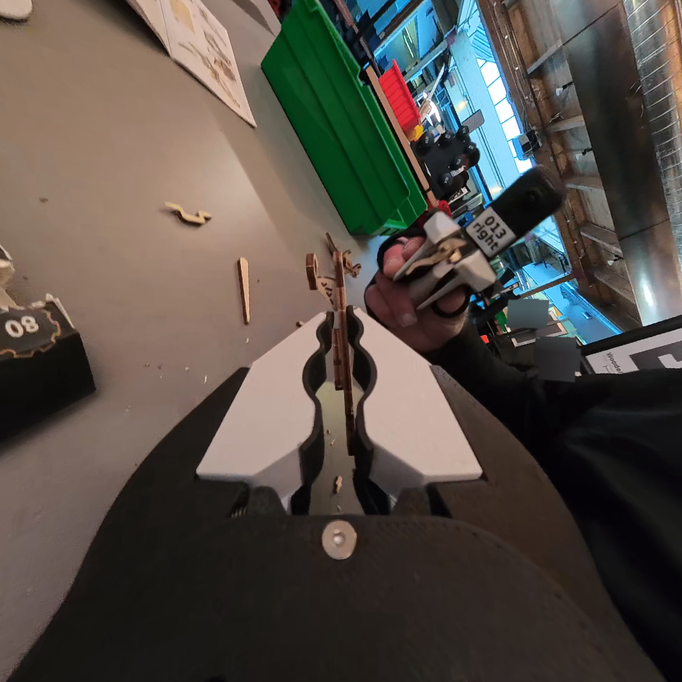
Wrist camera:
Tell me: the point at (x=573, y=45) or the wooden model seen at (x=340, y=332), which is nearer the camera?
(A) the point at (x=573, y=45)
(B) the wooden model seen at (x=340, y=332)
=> B
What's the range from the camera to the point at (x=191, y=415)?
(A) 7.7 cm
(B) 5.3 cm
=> A
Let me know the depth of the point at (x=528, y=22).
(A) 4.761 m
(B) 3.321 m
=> A
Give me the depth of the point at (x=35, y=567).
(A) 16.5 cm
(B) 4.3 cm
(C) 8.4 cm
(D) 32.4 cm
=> C
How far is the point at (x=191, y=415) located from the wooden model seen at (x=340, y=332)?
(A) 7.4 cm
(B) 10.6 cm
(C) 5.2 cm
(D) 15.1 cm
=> A
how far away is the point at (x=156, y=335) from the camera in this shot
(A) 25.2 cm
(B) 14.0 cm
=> B
